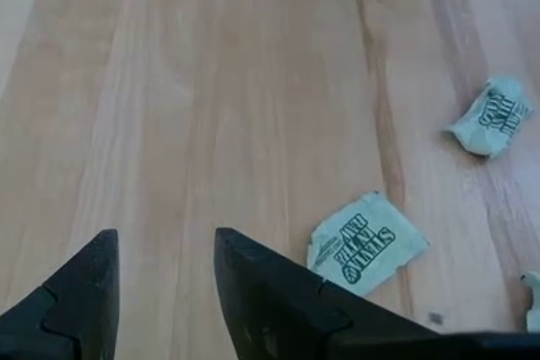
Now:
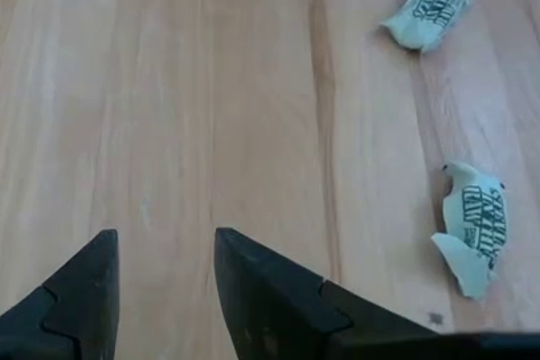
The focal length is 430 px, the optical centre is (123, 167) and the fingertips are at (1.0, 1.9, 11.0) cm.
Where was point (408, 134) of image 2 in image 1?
[480, 238]
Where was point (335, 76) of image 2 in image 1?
[404, 177]
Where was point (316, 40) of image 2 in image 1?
[384, 142]
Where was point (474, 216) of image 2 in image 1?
out of view
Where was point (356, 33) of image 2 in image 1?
[422, 137]
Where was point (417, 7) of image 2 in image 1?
[482, 115]
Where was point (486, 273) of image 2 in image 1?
out of view
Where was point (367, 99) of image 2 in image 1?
[437, 203]
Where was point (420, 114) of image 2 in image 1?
[491, 219]
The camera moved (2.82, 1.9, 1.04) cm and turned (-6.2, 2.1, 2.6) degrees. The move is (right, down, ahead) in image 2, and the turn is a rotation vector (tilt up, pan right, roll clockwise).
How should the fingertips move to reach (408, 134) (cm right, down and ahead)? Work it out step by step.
In image 1: (480, 238)
Lens distortion: small
Corrected for the turn = (480, 238) rotated by (6.2, -2.1, -2.6) degrees = (453, 174)
Shift in x = 453 - 408 = 45 px
Pixels from centre = 453 - 123 = 330 px
Depth = (focal length * move right - pixels from centre * move ahead) / shift = (430 * 2.82 - 330 * 1.04) / 45 = (1212.6 - 343.2) / 45 = 869.4 / 45 = 19.3 cm
Right of the camera = (x - centre x) * depth / focal length = (408 - 123) * 19.3 / 430 = 12.8 cm
Down from the camera = (y - centre y) * depth / focal length = (134 - 167) * 19.3 / 430 = -1.5 cm
Offset = (right, down, depth) - fingertips = (12.8, -1.5, 19.3) - (1.0, 1.9, 11.0) = (11.8, -3.4, 8.3) cm
Between the fingers? no
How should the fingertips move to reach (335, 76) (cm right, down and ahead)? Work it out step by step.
In image 1: (404, 177)
Lens distortion: small
Corrected for the turn = (404, 177) rotated by (6.2, -2.1, -2.6) degrees = (382, 118)
Shift in x = 382 - 335 = 47 px
Pixels from centre = 382 - 123 = 259 px
Depth = (focal length * move right - pixels from centre * move ahead) / shift = (430 * 2.82 - 259 * 1.04) / 47 = (1212.6 - 269.36) / 47 = 943.24 / 47 = 20.1 cm
Right of the camera = (x - centre x) * depth / focal length = (335 - 123) * 20.1 / 430 = 9.9 cm
Down from the camera = (y - centre y) * depth / focal length = (76 - 167) * 20.1 / 430 = -4.3 cm
Offset = (right, down, depth) - fingertips = (9.9, -4.3, 20.1) - (1.0, 1.9, 11.0) = (8.9, -6.2, 9.1) cm
Between the fingers? no
